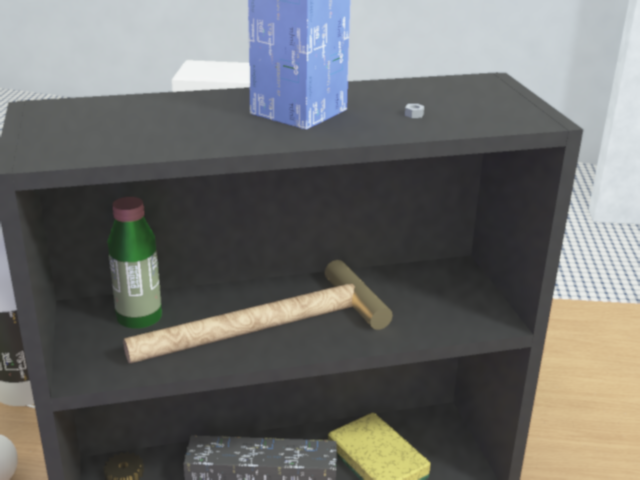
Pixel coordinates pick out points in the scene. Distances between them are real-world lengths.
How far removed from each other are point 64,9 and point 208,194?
3.671m

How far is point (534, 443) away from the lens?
112.0cm

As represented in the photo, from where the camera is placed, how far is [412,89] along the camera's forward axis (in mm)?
888

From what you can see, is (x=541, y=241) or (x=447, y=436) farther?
(x=447, y=436)

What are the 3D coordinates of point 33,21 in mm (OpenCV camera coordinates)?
(-1459, -1112, 4319)

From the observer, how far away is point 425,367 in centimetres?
112.4

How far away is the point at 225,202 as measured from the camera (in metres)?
0.939

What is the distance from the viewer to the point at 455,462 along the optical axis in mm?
1064

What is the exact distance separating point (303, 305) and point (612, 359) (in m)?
0.604

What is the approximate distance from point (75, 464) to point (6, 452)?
3.78 inches

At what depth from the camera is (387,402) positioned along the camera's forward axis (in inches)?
44.80

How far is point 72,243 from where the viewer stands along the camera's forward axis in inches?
36.17

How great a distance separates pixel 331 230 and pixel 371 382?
0.241 meters

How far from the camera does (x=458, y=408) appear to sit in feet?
3.767

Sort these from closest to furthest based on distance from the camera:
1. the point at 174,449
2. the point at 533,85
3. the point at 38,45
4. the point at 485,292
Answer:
1. the point at 485,292
2. the point at 174,449
3. the point at 533,85
4. the point at 38,45

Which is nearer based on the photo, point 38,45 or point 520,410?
point 520,410

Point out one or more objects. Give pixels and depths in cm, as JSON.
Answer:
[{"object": "sponge", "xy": [378, 451], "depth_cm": 104.4}, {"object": "hammer", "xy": [266, 316], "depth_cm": 89.2}]

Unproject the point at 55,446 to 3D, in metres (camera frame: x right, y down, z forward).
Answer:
(-0.258, 0.201, 0.828)
